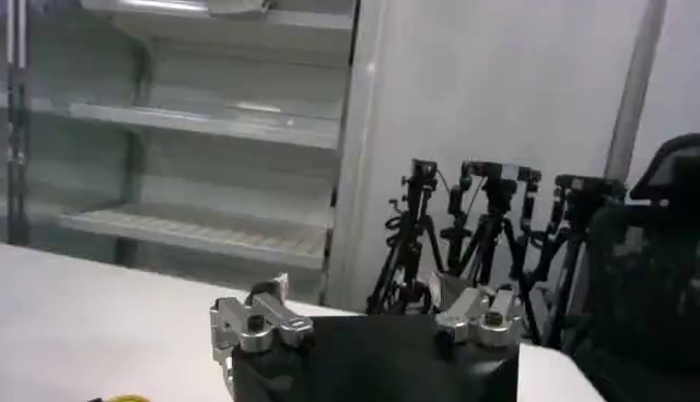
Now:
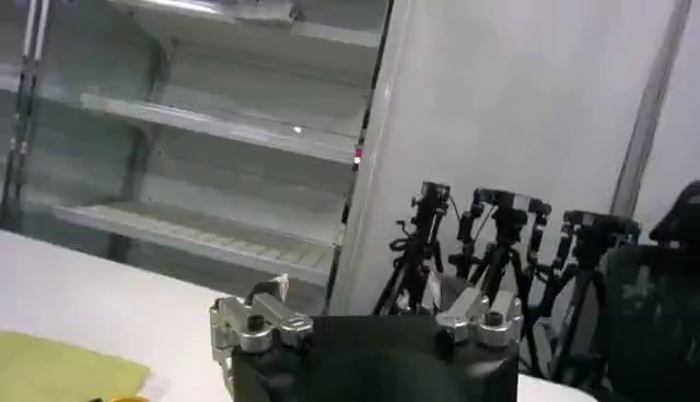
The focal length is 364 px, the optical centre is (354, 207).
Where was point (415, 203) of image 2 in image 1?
[404, 182]
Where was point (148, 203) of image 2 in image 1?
[147, 204]
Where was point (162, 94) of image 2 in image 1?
[150, 95]
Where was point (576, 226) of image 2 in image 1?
[567, 190]
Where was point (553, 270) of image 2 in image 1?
[548, 235]
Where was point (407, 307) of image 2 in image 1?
[403, 283]
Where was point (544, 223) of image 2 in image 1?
[535, 190]
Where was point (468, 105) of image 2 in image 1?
[454, 78]
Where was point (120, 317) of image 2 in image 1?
[117, 314]
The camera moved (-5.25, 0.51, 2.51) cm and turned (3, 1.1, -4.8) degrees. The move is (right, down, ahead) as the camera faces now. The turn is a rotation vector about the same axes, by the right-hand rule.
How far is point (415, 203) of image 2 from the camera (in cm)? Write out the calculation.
In image 1: (404, 182)
Lens distortion: small
With the camera's turn undone = (404, 182) rotated by (-3, -1.1, 4.8) degrees = (398, 205)
Disparity in x = 398 - 415 = -17 px
Pixels from centre = 398 - 354 = 44 px
Depth = (focal length * move right - pixels from centre * move ahead) / disparity = (364 * (-5.25) - 44 * 2.51) / (-17) = (-1911 - 110.44) / (-17) = -2021.44 / (-17) = 118.9 cm
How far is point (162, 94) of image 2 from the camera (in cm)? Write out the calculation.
In image 1: (150, 95)
Lens distortion: small
With the camera's turn undone = (150, 95) rotated by (-3, -1.1, 4.8) degrees = (153, 98)
Disparity in x = 153 - 162 = -9 px, too small to triangulate
Depth by eye: about 149.8 cm
